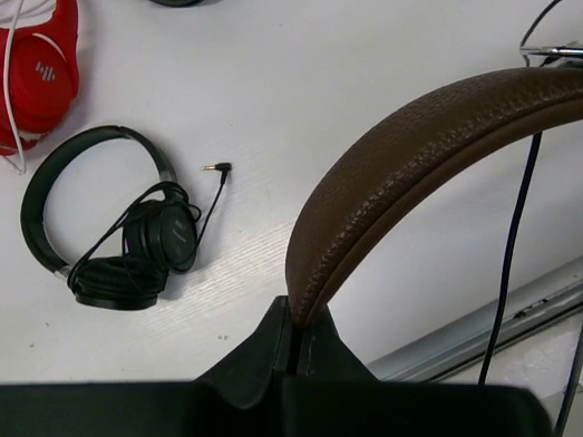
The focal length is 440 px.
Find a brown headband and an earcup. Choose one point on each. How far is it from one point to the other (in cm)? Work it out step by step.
Brown headband: pixel (466, 120), depth ≈ 9.8 cm
Earcup: pixel (42, 87), depth ≈ 36.6 cm
Gap across the image ≈ 29.1 cm
Depth gap = 36.6 − 9.8 = 26.8 cm
Straight-line distance = √(gap across the image² + depth gap²) = √(29.1² + 26.8²) = 39.6 cm
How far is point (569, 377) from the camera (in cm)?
39.2
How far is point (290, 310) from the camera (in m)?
0.12
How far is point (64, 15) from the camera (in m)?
0.38
